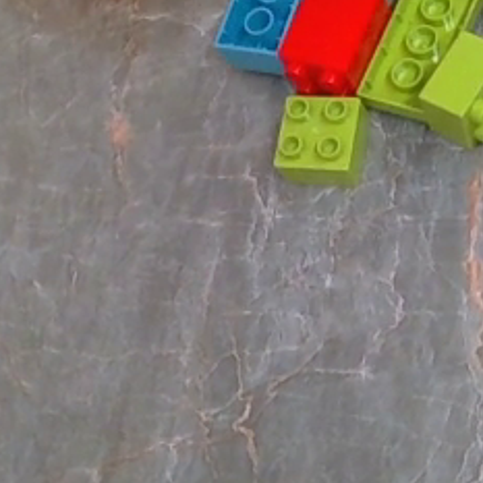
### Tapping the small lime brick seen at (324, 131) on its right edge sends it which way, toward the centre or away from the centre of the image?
toward the centre

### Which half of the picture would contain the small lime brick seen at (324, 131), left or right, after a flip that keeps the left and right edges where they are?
right

